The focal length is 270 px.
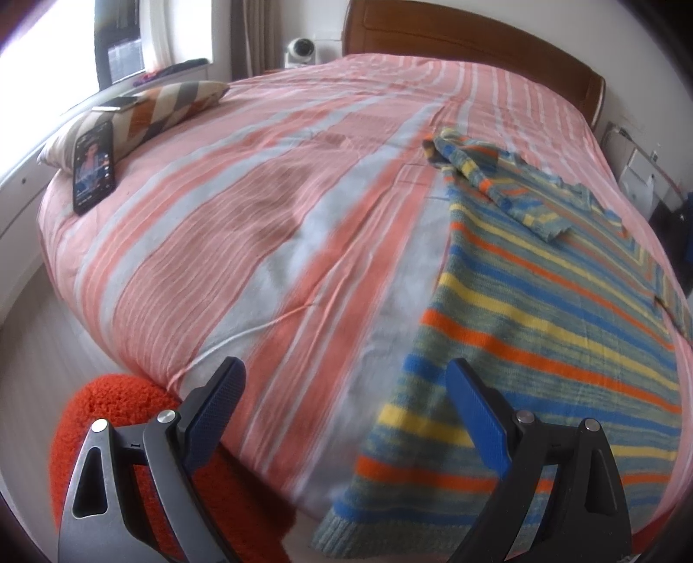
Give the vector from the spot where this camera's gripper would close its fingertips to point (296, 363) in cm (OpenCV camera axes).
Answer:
(-2.4, 0.5, 0.2)

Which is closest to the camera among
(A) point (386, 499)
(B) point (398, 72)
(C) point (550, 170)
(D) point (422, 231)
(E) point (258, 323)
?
(A) point (386, 499)

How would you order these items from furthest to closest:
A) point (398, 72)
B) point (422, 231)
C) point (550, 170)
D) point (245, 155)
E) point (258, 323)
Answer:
point (398, 72) > point (550, 170) > point (245, 155) > point (422, 231) > point (258, 323)

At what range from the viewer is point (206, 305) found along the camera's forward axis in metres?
0.14

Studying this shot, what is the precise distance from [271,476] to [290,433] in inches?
1.06

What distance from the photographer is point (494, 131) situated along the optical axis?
1.505 feet

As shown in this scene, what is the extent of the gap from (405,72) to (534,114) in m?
0.67

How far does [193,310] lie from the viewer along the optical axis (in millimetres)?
143

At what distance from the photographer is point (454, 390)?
0.10 meters

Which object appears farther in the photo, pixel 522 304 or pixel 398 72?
pixel 398 72

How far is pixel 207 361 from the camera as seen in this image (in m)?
0.13

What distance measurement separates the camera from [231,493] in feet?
0.31

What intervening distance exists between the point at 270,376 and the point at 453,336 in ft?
0.34

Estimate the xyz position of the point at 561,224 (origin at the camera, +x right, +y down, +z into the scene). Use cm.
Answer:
(24.9, -7.1, 22.6)

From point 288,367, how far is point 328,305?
0.04 meters

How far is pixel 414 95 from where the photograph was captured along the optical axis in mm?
576

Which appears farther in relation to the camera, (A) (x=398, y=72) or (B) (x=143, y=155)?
(A) (x=398, y=72)

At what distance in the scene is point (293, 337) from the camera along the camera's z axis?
0.14 m

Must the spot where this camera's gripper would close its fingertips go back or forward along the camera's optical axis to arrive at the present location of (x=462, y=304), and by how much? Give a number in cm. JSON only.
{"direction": "forward", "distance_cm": 2.4}

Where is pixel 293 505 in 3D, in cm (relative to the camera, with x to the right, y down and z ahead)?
(-2.5, 11.1, 10.1)

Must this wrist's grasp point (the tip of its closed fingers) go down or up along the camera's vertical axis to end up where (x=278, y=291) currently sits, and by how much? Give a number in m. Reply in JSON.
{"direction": "up", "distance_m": 0.032}

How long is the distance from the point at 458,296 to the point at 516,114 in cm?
118.5

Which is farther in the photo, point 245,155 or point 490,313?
point 245,155

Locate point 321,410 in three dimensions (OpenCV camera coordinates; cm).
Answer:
(-1.1, 6.1, 12.1)

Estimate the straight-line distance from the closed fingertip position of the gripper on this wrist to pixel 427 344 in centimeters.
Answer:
4.7

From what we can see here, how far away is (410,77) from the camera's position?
0.87 m

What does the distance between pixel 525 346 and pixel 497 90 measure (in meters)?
1.42
